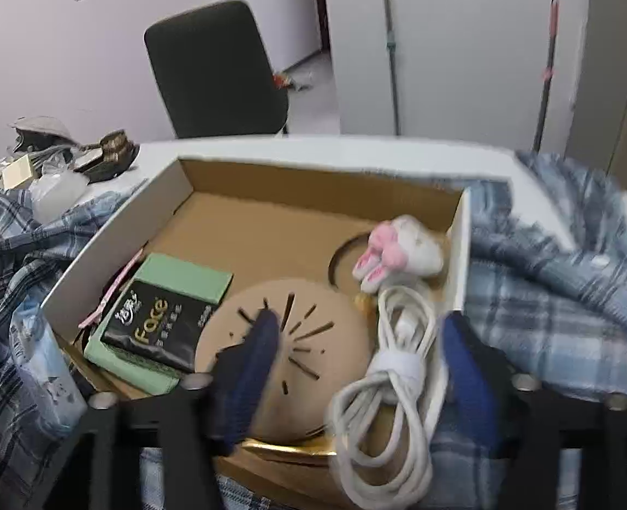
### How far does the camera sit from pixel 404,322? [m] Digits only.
0.160

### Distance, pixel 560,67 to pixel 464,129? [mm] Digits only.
468

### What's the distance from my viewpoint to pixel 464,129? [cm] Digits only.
114.2

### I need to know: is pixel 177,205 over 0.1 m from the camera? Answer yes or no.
Yes.

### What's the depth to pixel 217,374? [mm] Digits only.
85

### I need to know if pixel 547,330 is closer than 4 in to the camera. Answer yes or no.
No.

